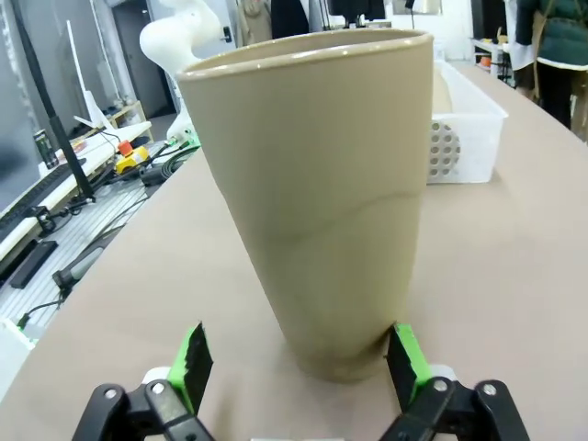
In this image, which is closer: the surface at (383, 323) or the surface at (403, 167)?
the surface at (403, 167)
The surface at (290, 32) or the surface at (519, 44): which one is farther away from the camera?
the surface at (290, 32)
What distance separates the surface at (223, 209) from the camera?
around 335 millimetres
